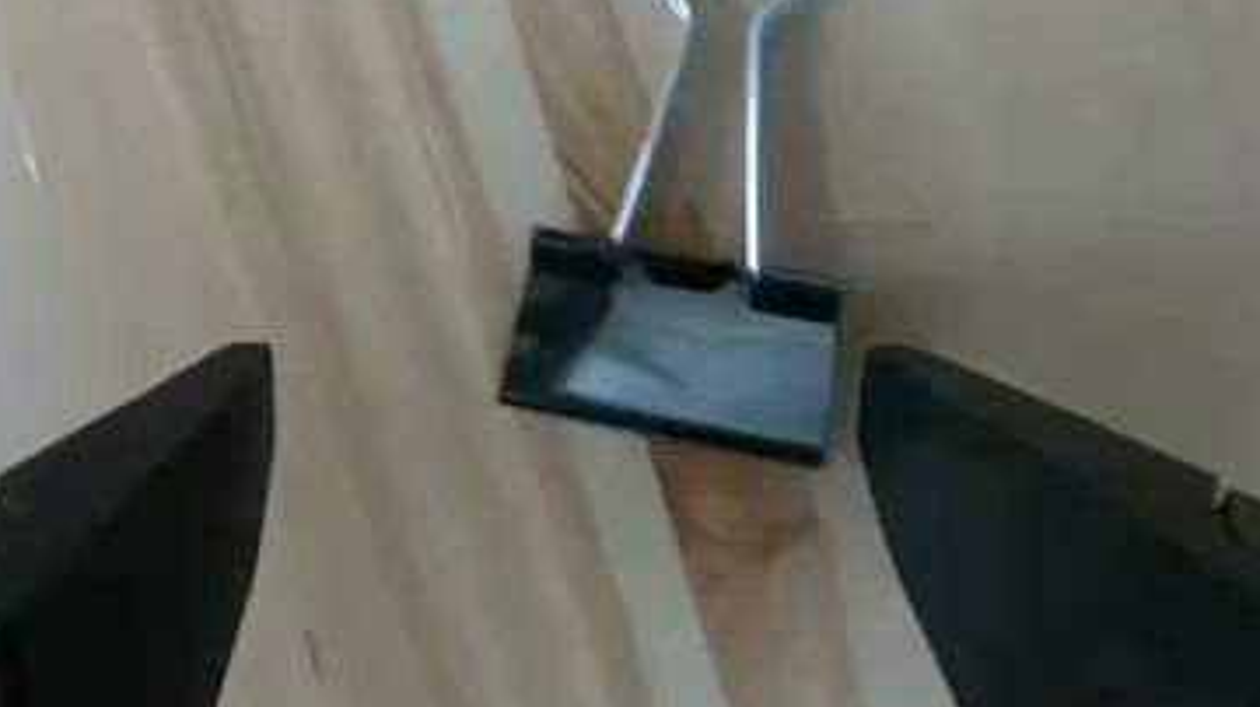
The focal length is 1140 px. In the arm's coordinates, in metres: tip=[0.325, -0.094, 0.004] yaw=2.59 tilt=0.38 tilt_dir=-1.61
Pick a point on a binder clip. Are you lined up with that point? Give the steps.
Binder clip: at (673, 348)
Going straight down, the gripper lands at: (609, 377)
Offset right in the picture ≈ 0.007 m
Offset up in the picture ≈ 0.003 m
Picture right, in the arm's axes = (cos(yaw), sin(yaw)) = (cos(2.59), sin(2.59)) = (-0.852, 0.524)
Picture up, in the arm's axes = (-sin(yaw), cos(yaw)) = (-0.524, -0.852)
Move = offset right × picture right + offset up × picture up = 0.007 × (-0.852, 0.524) + 0.003 × (-0.524, -0.852) = (-0.008, 0.001) m
Goal = tip + move = (0.325, -0.094) + (-0.008, 0.001) = (0.317, -0.093) m
Length of the move = √((-0.008)² + 0.001²) = 0.008 m
Lined up (within 0.02 m)? 0.008 < 0.02, so yes
